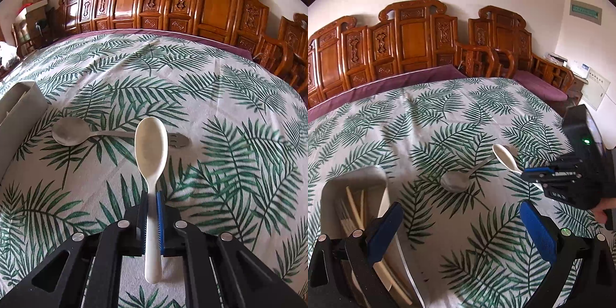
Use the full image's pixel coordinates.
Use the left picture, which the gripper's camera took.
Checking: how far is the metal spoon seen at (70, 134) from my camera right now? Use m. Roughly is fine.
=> About 0.15 meters.
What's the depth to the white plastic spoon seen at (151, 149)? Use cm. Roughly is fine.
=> About 15 centimeters.
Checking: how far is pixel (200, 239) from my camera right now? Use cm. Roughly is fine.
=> It's roughly 6 centimeters from the lens.
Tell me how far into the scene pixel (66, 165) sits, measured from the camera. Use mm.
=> Its depth is about 143 millimeters.
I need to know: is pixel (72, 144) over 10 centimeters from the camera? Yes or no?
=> yes
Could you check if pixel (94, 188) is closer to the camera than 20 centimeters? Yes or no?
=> yes
